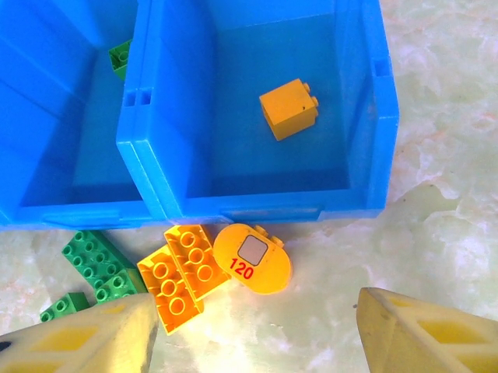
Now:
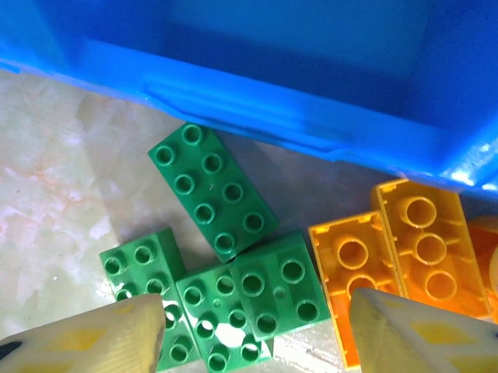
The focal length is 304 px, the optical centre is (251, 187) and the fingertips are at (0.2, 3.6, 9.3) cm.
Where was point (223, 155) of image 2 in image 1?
[95, 241]
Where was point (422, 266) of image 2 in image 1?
[194, 266]
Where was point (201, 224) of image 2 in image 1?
[87, 278]
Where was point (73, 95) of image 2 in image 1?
[29, 236]
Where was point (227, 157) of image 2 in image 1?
[97, 241]
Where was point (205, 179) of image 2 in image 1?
[88, 256]
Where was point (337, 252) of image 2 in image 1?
[153, 271]
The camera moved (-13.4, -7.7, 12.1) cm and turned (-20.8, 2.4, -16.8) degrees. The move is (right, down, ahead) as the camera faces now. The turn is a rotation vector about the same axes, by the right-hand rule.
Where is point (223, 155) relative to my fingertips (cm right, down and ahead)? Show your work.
Same point in image 1: (95, 241)
Lens distortion: small
Without the rotation = (95, 241) rotated by (20.8, -2.4, 16.8) degrees = (81, 78)
Disparity in x = 81 - 223 = -142 px
Pixels from centre = 81 - 251 = -170 px
Depth = (focal length × move right - pixels from centre × move ahead) / disparity = (304 × (-13.4) - (-170) × 12.1) / (-142) = (-4073.6 - (-2057)) / (-142) = -2016.6 / (-142) = 14.2 cm
Right of the camera = (x - centre x) × depth / focal length = (223 - 251) × 14.2 / 304 = -1.3 cm
Down from the camera = (y - centre y) × depth / focal length = (155 - 187) × 14.2 / 304 = -1.5 cm
From the fingertips = (right, down, depth) - fingertips = (-1.3, -1.5, 14.2) - (0.2, 3.6, 9.3) = (-1.5, -5.1, 4.9) cm
Between the fingers? no
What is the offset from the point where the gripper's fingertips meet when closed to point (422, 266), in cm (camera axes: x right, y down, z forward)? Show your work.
Same point in image 1: (194, 266)
Lens distortion: small
Without the rotation = (194, 266) rotated by (20.8, -2.4, 16.8) degrees = (178, 134)
Disparity in x = 178 - 422 = -244 px
Pixels from centre = 178 - 251 = -73 px
Depth = (focal length × move right - pixels from centre × move ahead) / disparity = (304 × (-13.4) - (-73) × 12.1) / (-244) = (-4073.6 - (-883.3)) / (-244) = -3190.3 / (-244) = 13.1 cm
Right of the camera ≈ 7.5 cm
Down from the camera ≈ 3.5 cm
From the fingertips = (right, down, depth) - fingertips = (7.5, 3.5, 13.1) - (0.2, 3.6, 9.3) = (7.3, -0.1, 3.8) cm
Between the fingers? no
